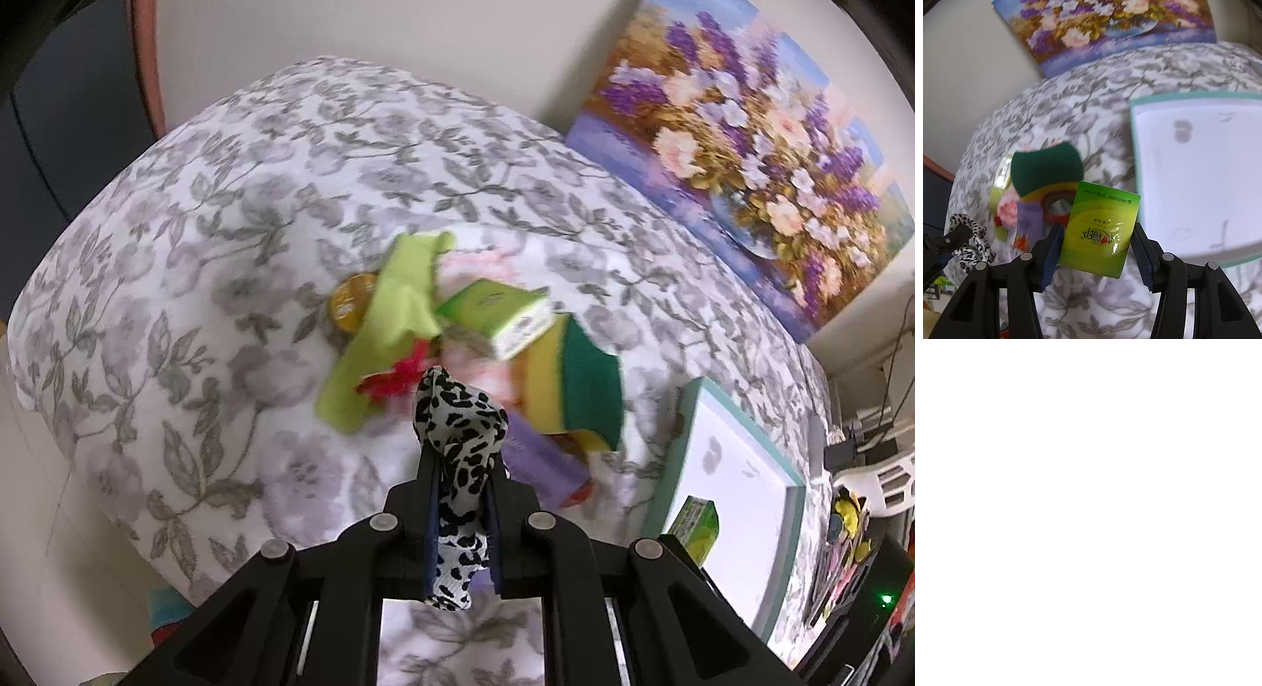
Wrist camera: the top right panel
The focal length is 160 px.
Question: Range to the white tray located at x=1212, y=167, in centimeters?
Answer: 16.1 cm.

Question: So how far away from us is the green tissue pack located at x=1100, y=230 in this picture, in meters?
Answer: Around 0.100 m.

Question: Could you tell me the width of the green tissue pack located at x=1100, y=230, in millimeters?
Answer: Just about 43 mm.

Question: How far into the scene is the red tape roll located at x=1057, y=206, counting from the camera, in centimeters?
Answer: 20.1 cm or so.

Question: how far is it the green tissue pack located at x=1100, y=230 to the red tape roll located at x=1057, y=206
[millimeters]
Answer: Roughly 114 mm in a straight line.

